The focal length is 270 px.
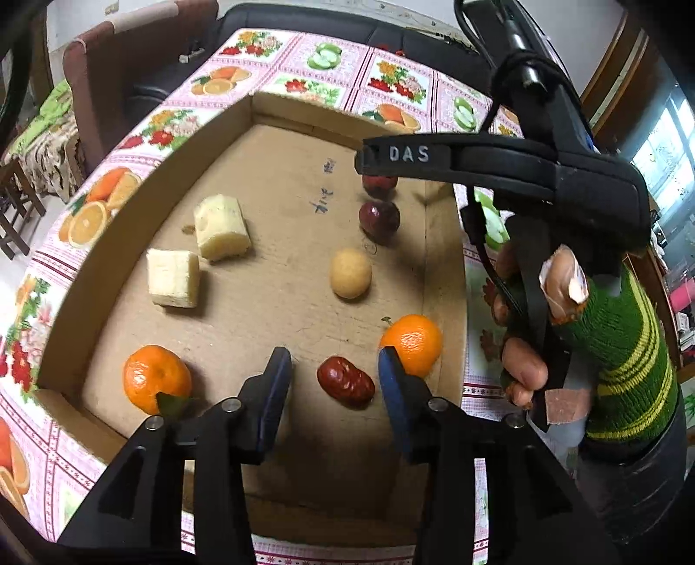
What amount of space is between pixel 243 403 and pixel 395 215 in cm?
15.3

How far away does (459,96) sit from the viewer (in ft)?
1.148

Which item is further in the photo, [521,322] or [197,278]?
[197,278]

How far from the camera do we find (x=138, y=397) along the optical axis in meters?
0.084

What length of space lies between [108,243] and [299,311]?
12.5 centimetres

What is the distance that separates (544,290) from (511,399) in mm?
62

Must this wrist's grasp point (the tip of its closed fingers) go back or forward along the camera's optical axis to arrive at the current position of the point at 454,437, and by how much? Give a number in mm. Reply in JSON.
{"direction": "back", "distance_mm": 69}

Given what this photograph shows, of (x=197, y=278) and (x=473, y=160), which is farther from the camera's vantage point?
(x=197, y=278)

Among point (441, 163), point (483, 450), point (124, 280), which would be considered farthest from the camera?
point (124, 280)

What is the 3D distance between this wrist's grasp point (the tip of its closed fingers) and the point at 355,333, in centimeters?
2.7

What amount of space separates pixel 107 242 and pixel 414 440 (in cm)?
17.7

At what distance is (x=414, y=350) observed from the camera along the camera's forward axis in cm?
12.4

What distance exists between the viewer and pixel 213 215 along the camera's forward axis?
137 mm

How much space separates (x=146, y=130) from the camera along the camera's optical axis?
8.01 inches

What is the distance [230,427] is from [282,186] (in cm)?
17.5

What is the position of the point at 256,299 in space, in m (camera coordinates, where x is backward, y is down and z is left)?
(-0.149, 0.008, 0.044)

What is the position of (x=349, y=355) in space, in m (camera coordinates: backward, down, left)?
(-0.146, 0.040, -0.009)

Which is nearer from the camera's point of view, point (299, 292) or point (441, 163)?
point (441, 163)

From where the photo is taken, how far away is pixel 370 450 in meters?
0.123

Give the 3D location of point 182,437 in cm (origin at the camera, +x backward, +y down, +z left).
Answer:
(-6.5, 4.8, 4.8)

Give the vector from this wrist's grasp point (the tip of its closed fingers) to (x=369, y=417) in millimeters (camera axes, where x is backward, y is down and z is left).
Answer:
(-2, 37, -19)

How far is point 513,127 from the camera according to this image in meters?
0.374

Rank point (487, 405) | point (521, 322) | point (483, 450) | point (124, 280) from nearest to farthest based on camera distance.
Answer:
point (483, 450)
point (521, 322)
point (124, 280)
point (487, 405)

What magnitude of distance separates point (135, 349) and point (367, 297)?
0.144m

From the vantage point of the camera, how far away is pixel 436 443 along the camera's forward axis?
65 millimetres

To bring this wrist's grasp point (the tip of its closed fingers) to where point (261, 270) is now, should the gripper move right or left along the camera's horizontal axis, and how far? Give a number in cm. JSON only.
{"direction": "left", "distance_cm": 4.4}

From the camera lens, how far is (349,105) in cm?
28.7
